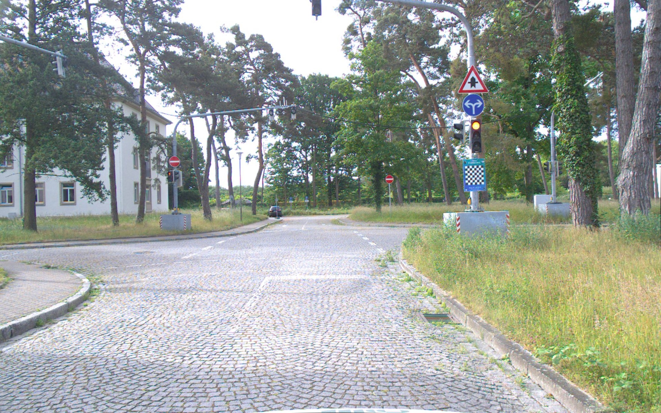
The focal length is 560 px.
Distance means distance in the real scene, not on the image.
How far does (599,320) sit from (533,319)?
0.79m

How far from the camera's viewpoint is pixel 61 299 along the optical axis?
375 inches

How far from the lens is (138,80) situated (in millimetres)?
39888

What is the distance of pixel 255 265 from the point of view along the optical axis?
47.0 feet

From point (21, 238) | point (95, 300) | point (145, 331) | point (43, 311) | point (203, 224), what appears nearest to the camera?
point (145, 331)

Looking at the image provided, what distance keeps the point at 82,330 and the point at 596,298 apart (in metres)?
6.40

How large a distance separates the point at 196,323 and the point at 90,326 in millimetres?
1751

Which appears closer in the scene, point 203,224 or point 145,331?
point 145,331

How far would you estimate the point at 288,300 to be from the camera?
29.2ft

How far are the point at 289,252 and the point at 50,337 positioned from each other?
35.1 ft

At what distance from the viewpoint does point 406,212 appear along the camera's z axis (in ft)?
130

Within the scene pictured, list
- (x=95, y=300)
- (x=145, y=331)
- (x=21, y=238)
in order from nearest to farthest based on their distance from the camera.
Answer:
(x=145, y=331) → (x=95, y=300) → (x=21, y=238)

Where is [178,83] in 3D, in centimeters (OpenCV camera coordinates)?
(-922, -669, 3257)

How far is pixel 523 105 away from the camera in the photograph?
4100cm

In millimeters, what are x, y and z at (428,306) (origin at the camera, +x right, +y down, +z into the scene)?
(1448, 1543, 8669)

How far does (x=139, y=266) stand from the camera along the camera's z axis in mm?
15772

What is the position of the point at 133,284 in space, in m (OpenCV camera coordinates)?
(-4.44, 1.71, 12.21)

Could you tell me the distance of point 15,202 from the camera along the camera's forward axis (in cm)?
5420

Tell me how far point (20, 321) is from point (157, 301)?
215 cm

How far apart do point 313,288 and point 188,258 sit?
8201mm

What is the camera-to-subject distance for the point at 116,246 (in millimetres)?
23494

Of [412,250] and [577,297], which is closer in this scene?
[577,297]

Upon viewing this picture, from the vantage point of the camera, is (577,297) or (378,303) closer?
(577,297)
